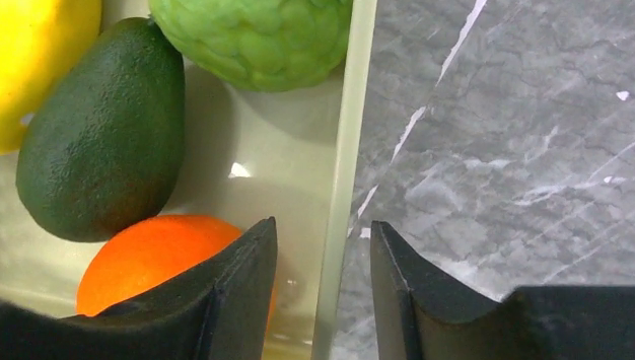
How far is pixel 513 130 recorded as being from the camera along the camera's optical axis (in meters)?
0.184

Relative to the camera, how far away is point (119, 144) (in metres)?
0.162

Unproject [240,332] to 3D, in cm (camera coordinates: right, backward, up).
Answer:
(-1.7, -9.7, -3.3)

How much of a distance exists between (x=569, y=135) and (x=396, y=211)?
0.265 feet

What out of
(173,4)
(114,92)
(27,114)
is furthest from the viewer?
(27,114)

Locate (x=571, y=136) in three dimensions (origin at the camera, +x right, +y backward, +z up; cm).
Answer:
(10.8, -18.0, 1.8)

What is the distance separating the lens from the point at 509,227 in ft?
0.630

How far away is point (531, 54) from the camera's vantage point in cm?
17.7

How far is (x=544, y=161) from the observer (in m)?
0.184

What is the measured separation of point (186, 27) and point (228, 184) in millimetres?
93

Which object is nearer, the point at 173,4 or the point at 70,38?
the point at 173,4

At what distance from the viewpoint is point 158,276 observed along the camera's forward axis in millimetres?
154

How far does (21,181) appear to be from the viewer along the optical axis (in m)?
0.172

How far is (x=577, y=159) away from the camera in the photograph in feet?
0.594

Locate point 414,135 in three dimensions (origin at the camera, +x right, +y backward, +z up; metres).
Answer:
(0.043, -0.192, 0.020)

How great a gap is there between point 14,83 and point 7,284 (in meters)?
0.132

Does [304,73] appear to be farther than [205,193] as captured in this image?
No

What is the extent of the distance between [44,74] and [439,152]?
0.167 metres

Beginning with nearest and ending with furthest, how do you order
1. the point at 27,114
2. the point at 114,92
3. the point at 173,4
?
the point at 173,4, the point at 114,92, the point at 27,114

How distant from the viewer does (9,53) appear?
0.176 meters

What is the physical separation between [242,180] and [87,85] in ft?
0.254

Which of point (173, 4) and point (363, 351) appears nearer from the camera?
point (173, 4)

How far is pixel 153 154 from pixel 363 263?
105mm
